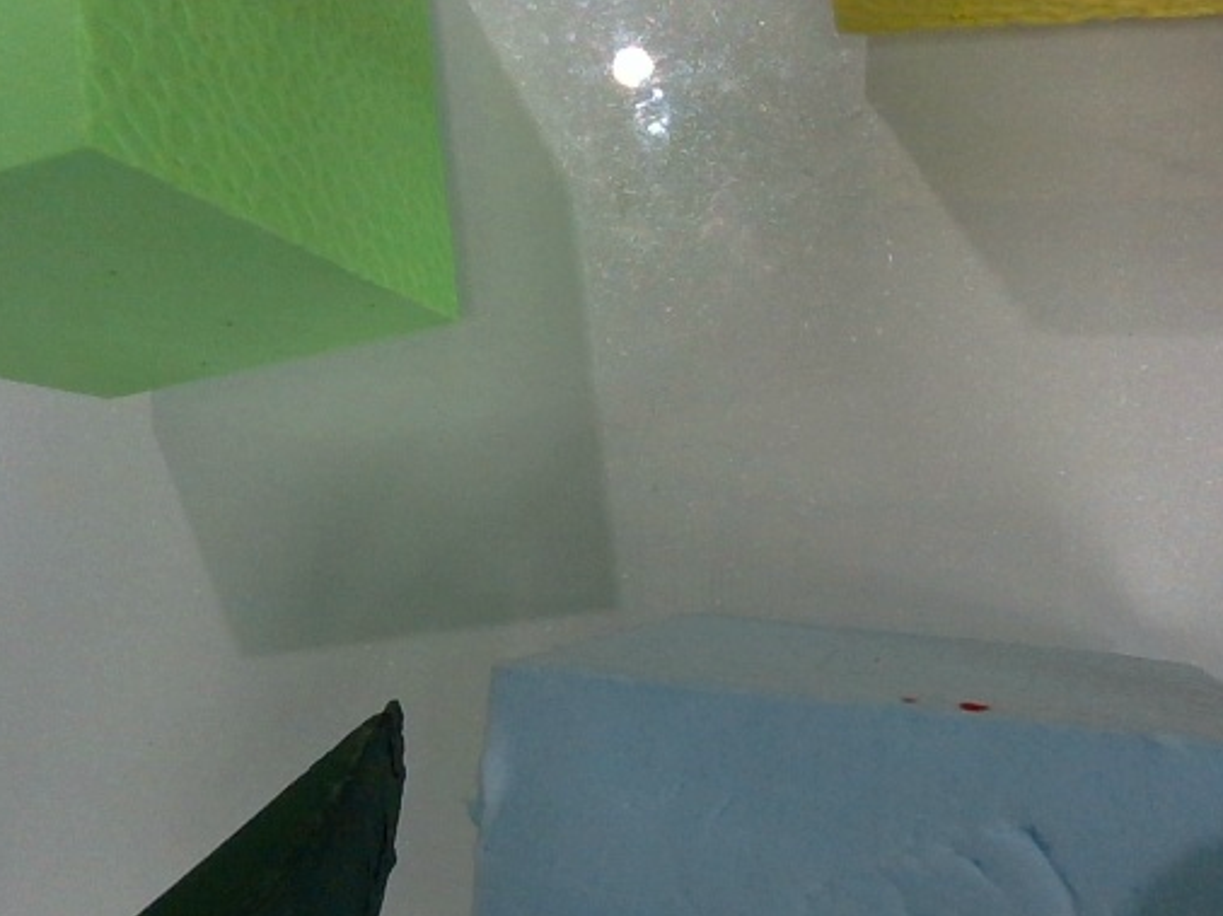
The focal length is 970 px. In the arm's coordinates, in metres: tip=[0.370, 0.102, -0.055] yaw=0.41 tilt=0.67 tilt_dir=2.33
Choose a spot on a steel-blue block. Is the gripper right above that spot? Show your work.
Steel-blue block: at (948, 885)
Where the gripper would land: (762, 727)
Error right in the picture ≈ 0.018 m
Error up in the picture ≈ -0.006 m
Picture right, in the arm's axes = (cos(yaw), sin(yaw)) = (cos(0.41), sin(0.41)) = (0.917, 0.399)
Picture up, in the arm's axes = (-sin(yaw), cos(yaw)) = (-0.399, 0.917)
Move = error right × picture right + error up × picture up = 0.018 × (0.917, 0.399) + (-0.006) × (-0.399, 0.917) = (0.019, 0.002) m
Goal = tip + move = (0.370, 0.102) + (0.019, 0.002) = (0.389, 0.104) m
Distance to move = √(0.019² + 0.002²) = 0.019 m
Lined up (within 0.02 m)? 0.019 < 0.02, so yes
